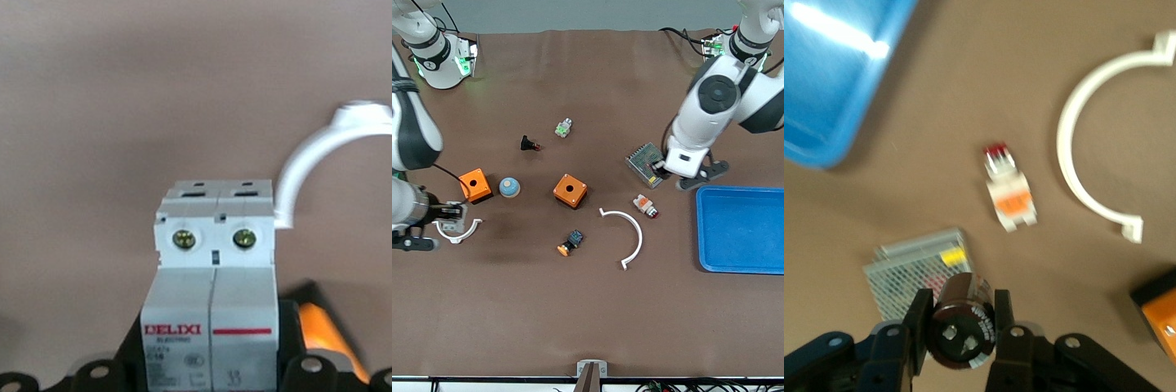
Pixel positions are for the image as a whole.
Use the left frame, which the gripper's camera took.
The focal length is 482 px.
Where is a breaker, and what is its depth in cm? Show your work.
Pixel: (216, 313)
Edges: (140, 314), (278, 314)
Size in the image = 278 - 140 = 138 px
Physical size: about 3.6 cm
Distance from the camera = focal length * physical size / size in the image = 482 * 3.6 / 138 = 12.6 cm
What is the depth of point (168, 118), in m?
0.32
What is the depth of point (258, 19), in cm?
29.2
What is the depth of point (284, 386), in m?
0.11
